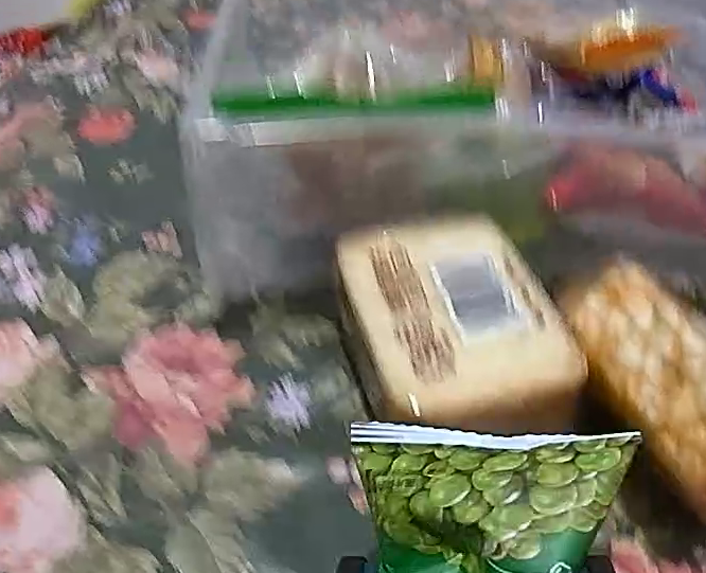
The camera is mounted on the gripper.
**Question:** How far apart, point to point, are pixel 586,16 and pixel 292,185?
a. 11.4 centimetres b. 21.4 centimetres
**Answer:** b. 21.4 centimetres

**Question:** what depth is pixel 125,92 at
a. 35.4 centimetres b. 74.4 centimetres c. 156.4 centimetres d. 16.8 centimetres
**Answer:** a. 35.4 centimetres

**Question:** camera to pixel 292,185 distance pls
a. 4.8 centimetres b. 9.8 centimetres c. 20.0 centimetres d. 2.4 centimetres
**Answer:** c. 20.0 centimetres

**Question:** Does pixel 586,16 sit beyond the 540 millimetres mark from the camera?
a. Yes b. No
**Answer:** b. No

